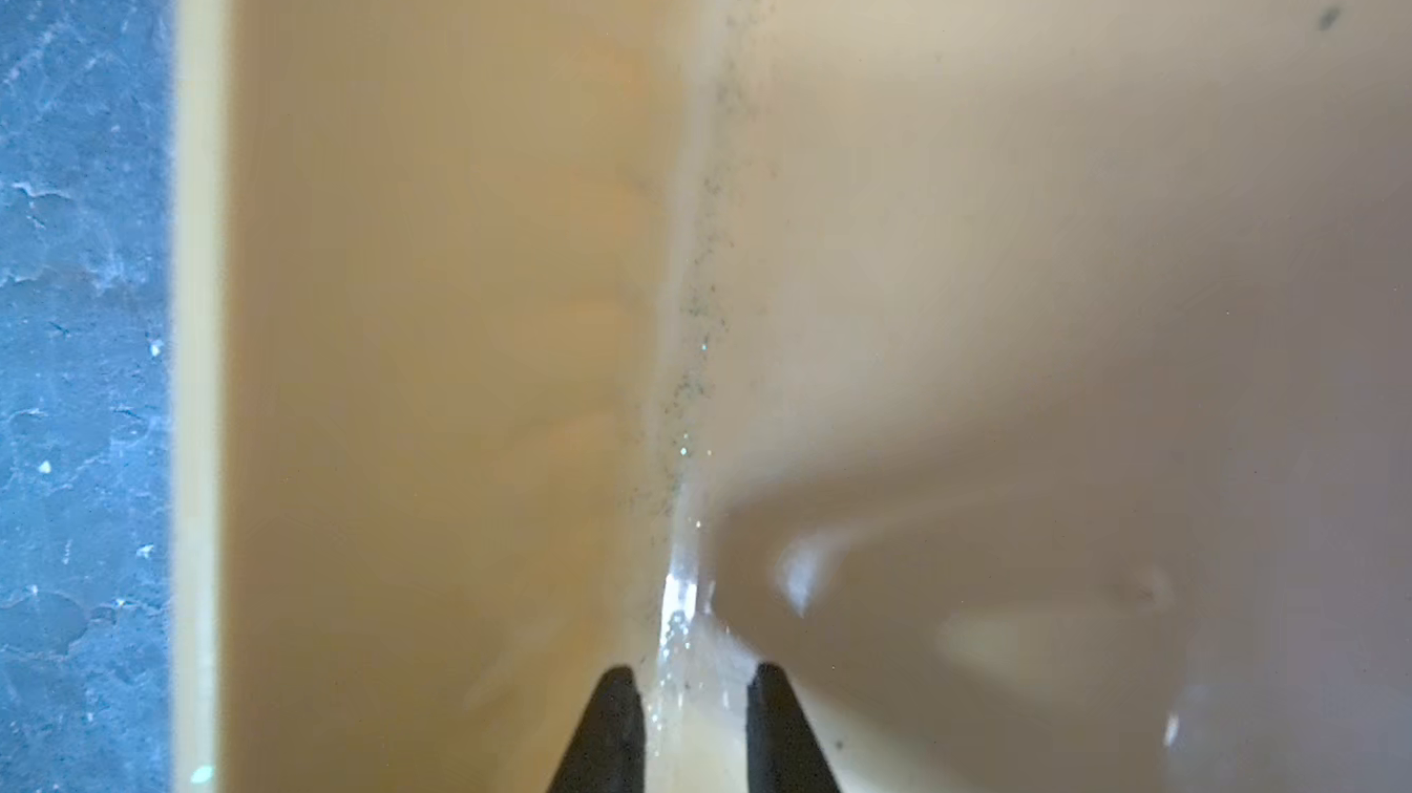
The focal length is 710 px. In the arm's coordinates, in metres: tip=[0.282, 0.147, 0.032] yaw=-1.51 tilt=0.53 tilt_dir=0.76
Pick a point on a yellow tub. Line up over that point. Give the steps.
Yellow tub: at (950, 194)
Going straight down, the gripper lands at: (745, 656)
Error right in the picture ≈ 0.029 m
Error up in the picture ≈ 0.067 m
Picture right, in the arm's axes = (cos(yaw), sin(yaw)) = (cos(-1.51), sin(-1.51)) = (0.061, -0.998)
Picture up, in the arm's axes = (-sin(yaw), cos(yaw)) = (0.998, 0.061)
Move = error right · picture right + error up · picture up = 0.029 · (0.061, -0.998) + 0.067 · (0.998, 0.061) = (0.069, -0.025) m
Target = tip + move = (0.282, 0.147) + (0.069, -0.025) = (0.351, 0.122) m
Distance to move = √(0.069² + (-0.025)²) = 0.073 m
Lined up before moving (within 0.02 m)? 0.073 ≥ 0.02, so no
